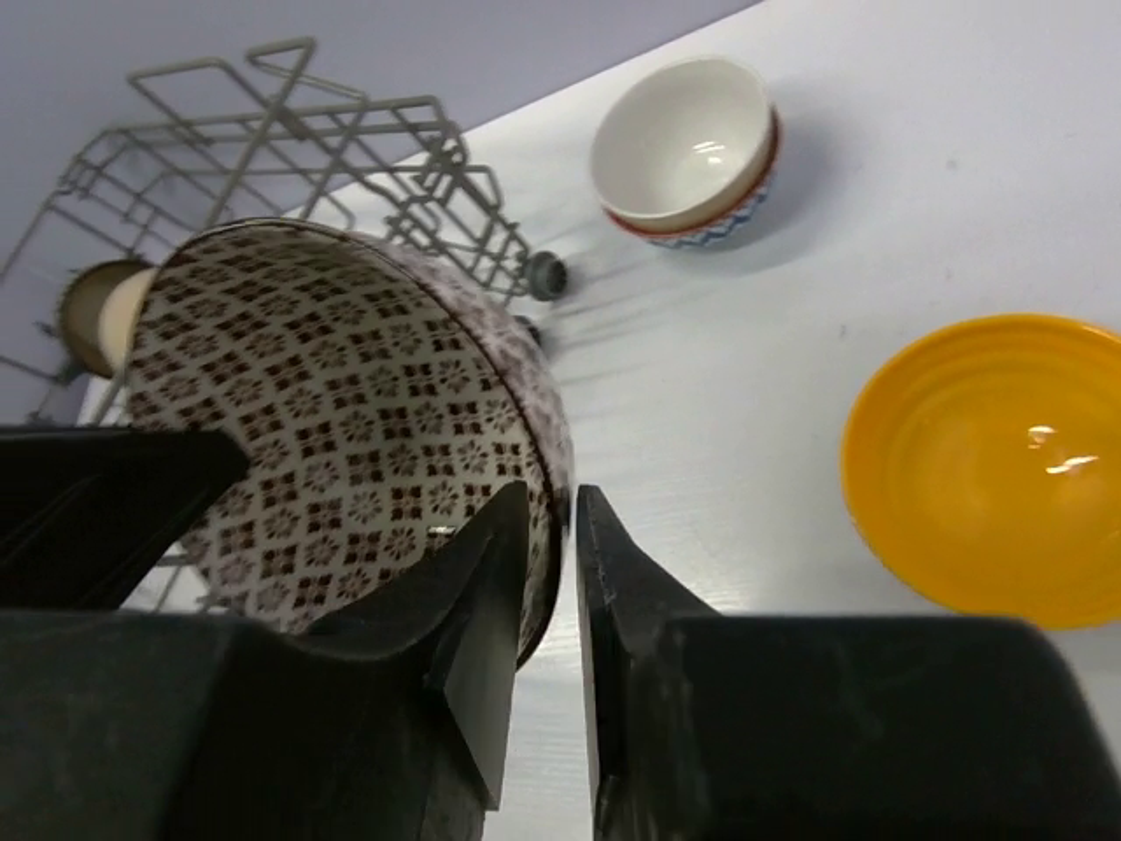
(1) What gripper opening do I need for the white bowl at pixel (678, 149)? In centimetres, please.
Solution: Roughly 11.1 centimetres
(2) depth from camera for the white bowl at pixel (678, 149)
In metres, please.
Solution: Roughly 0.460 metres
